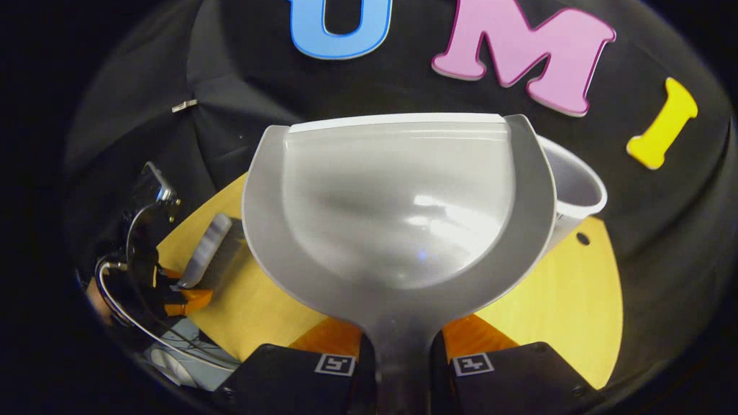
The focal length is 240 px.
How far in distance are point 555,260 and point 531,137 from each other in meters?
0.40

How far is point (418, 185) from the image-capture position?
6.18 inches

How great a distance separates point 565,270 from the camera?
1.085 feet

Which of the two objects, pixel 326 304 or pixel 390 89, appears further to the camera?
pixel 390 89

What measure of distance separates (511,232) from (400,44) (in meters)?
0.52

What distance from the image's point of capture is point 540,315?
0.879 feet

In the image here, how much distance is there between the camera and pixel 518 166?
0.14 metres

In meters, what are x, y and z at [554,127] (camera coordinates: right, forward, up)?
(0.430, 0.375, 0.211)

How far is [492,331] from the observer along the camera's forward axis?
0.08 m

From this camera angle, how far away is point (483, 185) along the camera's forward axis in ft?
0.48

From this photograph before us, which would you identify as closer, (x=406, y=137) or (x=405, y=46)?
(x=406, y=137)

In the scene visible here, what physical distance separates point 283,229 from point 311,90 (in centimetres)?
62.5

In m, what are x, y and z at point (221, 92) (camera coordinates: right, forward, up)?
(-0.573, 0.617, 0.464)

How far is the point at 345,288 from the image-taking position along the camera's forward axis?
139 mm

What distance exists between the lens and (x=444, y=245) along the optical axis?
146mm

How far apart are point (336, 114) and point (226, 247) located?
51.9cm

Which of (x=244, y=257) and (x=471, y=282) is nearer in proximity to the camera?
(x=471, y=282)

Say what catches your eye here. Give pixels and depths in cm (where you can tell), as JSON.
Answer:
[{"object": "bin", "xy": [577, 191]}, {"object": "broom", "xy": [207, 249]}, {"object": "grey dustpan", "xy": [398, 206], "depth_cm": 15.9}]
